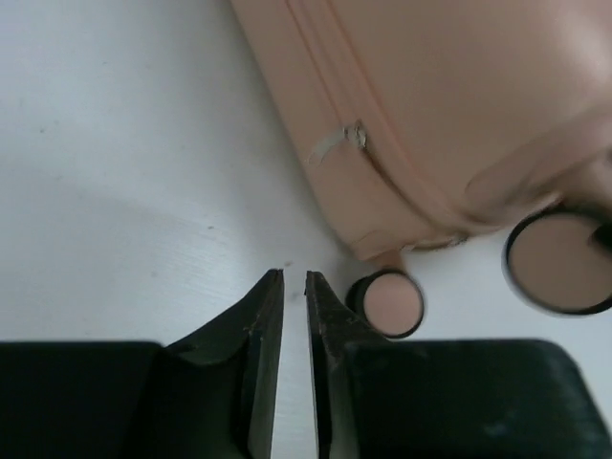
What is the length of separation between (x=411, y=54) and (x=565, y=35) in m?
0.075

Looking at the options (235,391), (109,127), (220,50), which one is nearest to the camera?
(235,391)

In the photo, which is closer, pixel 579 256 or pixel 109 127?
pixel 579 256

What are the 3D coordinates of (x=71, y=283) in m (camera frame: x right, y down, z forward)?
(-0.157, 0.032, 0.245)

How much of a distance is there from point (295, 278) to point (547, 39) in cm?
22.8

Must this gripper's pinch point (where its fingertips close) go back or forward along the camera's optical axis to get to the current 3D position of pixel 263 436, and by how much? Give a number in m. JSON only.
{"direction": "back", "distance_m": 0.054}

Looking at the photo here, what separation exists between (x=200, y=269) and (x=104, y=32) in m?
0.217

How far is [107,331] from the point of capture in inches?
9.66

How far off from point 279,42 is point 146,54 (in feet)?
0.399

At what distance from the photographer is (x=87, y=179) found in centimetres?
27.0

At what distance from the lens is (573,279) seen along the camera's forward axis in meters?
0.221

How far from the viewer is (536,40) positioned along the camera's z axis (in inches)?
7.35

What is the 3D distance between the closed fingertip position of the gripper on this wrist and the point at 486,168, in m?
0.140

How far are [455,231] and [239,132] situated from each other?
20.3cm

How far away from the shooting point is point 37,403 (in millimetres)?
31

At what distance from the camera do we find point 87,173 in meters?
0.271

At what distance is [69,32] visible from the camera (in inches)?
11.75

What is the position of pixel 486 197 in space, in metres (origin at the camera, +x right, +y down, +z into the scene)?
(0.110, -0.023, 0.231)

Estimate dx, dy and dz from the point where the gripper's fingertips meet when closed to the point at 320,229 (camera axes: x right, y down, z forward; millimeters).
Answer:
(17, -21, 192)

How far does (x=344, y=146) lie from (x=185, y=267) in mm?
148

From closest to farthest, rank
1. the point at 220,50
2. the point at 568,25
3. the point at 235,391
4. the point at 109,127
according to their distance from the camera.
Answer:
the point at 235,391 → the point at 568,25 → the point at 109,127 → the point at 220,50

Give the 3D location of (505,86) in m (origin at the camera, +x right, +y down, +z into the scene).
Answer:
(0.103, -0.078, 0.194)

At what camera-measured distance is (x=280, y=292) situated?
0.138 m

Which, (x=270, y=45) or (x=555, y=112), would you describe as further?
(x=270, y=45)

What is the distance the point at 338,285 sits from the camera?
33.2cm

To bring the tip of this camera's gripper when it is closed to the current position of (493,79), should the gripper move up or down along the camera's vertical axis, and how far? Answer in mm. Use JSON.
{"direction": "up", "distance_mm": 98}
